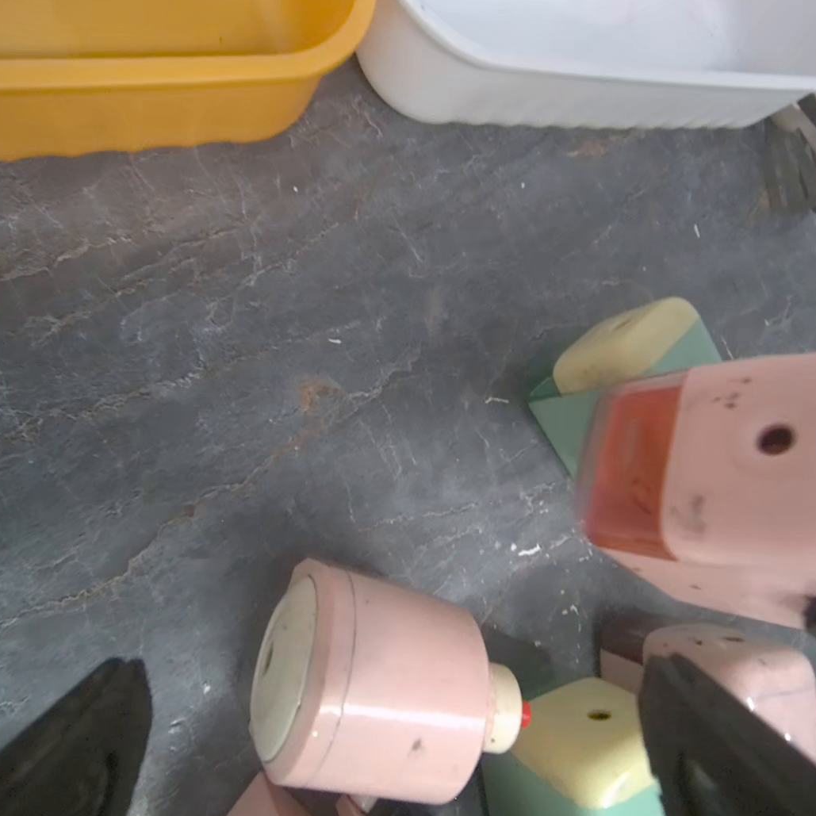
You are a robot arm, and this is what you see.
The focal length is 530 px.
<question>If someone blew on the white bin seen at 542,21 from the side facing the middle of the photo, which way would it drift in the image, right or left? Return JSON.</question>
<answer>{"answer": "right"}</answer>
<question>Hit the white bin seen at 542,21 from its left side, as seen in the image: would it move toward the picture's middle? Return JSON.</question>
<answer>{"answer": "no"}</answer>
